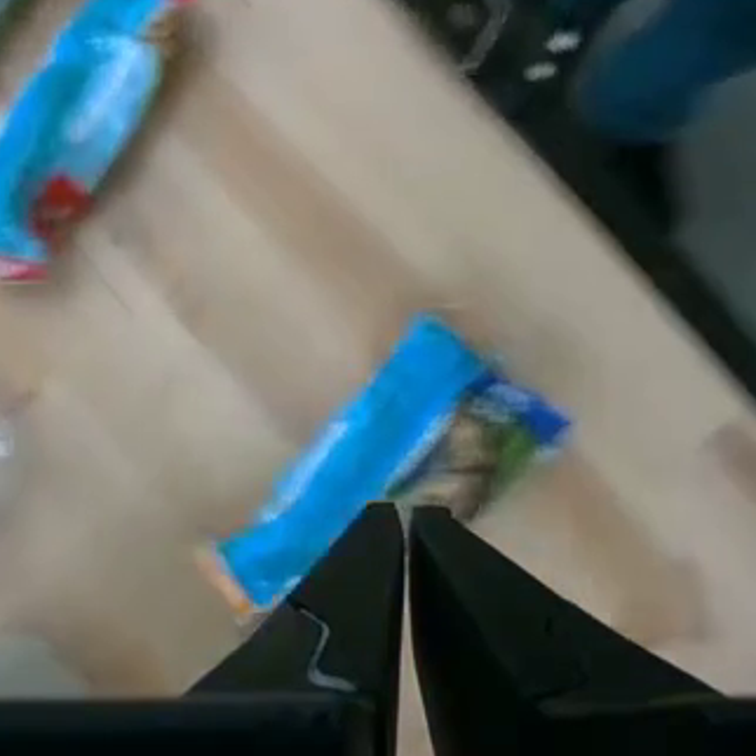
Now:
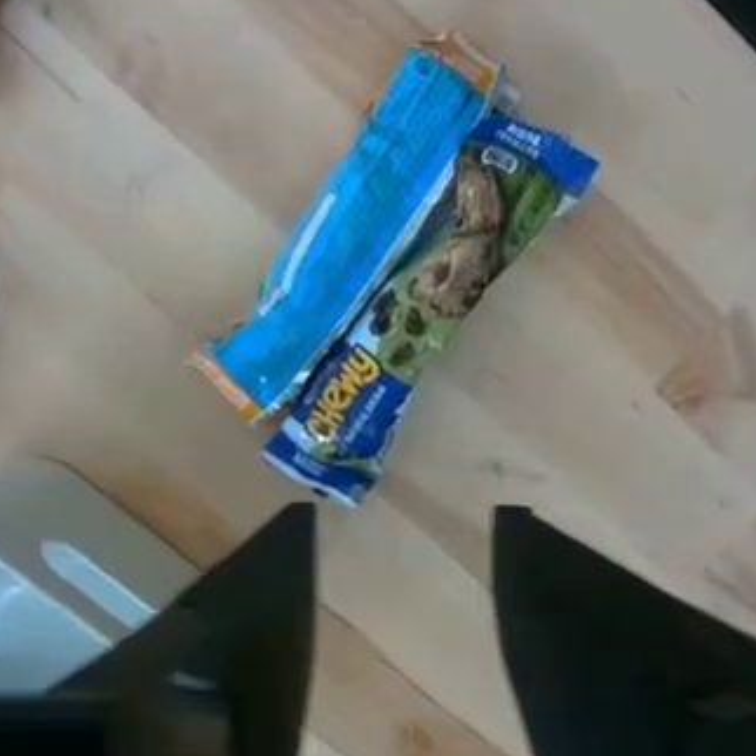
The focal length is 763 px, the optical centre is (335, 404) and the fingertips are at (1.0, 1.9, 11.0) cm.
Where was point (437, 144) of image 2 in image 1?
[438, 391]
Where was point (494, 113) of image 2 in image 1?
[486, 372]
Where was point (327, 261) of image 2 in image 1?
[336, 478]
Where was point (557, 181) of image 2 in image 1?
[538, 434]
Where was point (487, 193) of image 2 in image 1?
[478, 438]
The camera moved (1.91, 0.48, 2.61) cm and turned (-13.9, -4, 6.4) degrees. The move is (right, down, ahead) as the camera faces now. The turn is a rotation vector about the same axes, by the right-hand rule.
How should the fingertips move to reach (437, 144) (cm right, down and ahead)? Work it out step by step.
Same point in image 1: (438, 391)
Lens distortion: small
Corrected for the turn = (438, 391) rotated by (13.9, 4, -6.4) degrees = (485, 185)
Parallax in x = 485 - 437 = 48 px
Pixels from centre = 485 - 335 = 150 px
Depth = (focal length × move right - pixels from centre × move ahead) / parallax = (763 × 1.91 - 150 × 2.61) / 48 = (1457.33 - 391.5) / 48 = 1065.83 / 48 = 22.2 cm
Right of the camera = (x - centre x) × depth / focal length = (437 - 335) × 22.2 / 763 = 3.0 cm
Down from the camera = (y - centre y) × depth / focal length = (144 - 404) × 22.2 / 763 = -7.6 cm
From the fingertips = (right, down, depth) - fingertips = (3.0, -7.6, 22.2) - (1.0, 1.9, 11.0) = (2.0, -9.5, 11.2) cm
Is that point where the fingertips would close? no
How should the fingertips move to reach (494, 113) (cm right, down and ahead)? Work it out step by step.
Same point in image 1: (486, 372)
Lens distortion: small
Corrected for the turn = (486, 372) rotated by (13.9, 4, -6.4) degrees = (535, 158)
Parallax in y = 158 - 113 = 45 px
Pixels from centre = 158 - 404 = -246 px
Depth = (focal length × move down - pixels from centre × move ahead) / parallax = (763 × 0.48 - (-246) × 2.61) / 45 = (366.24 - (-642.06)) / 45 = 1008.3 / 45 = 22.4 cm
Right of the camera = (x - centre x) × depth / focal length = (494 - 335) × 22.4 / 763 = 4.7 cm
Down from the camera = (y - centre y) × depth / focal length = (113 - 404) × 22.4 / 763 = -8.5 cm
From the fingertips = (right, down, depth) - fingertips = (4.7, -8.5, 22.4) - (1.0, 1.9, 11.0) = (3.7, -10.4, 11.4) cm
Is that point where the fingertips would close? no
